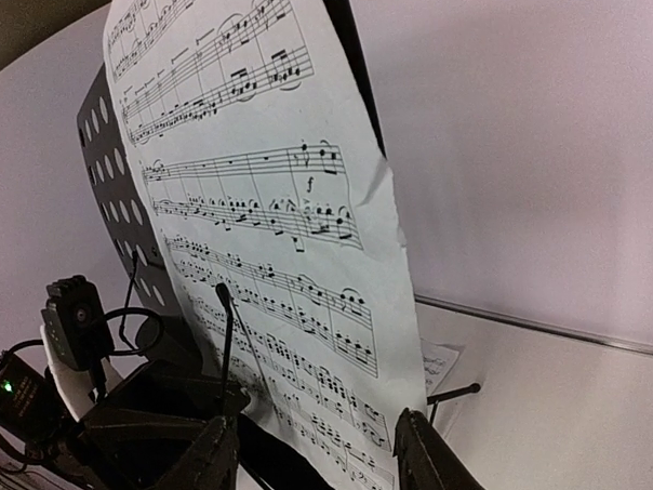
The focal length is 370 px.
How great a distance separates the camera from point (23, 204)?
1.946ft

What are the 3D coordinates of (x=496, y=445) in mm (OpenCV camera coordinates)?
(289, 337, 522)

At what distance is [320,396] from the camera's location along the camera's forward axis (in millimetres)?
144

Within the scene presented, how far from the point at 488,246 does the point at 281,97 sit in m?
0.620

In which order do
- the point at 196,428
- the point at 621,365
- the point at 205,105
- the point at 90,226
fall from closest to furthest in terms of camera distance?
the point at 205,105
the point at 196,428
the point at 621,365
the point at 90,226

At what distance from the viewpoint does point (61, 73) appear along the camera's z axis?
602 millimetres

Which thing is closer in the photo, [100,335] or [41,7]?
[100,335]

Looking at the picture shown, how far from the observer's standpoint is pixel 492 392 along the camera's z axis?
603 mm

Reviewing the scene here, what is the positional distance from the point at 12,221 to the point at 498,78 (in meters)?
0.905

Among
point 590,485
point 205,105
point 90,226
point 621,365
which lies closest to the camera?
point 205,105

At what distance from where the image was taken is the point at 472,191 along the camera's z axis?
0.575 metres

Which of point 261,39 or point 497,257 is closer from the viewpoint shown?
point 261,39

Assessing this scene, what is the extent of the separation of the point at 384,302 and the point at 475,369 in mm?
667

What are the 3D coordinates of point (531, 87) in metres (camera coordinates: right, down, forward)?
(0.257, -0.197, 0.389)

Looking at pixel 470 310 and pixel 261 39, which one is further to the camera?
pixel 470 310

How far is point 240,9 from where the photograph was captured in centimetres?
9.0

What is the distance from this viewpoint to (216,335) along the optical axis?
21.3cm

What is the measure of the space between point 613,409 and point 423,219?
50.2 cm

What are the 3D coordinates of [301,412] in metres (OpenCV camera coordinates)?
(-0.012, 0.080, 0.166)

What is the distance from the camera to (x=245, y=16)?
89 mm

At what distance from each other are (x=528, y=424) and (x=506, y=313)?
0.256 m

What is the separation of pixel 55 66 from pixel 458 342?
3.457 ft

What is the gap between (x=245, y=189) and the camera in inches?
4.88
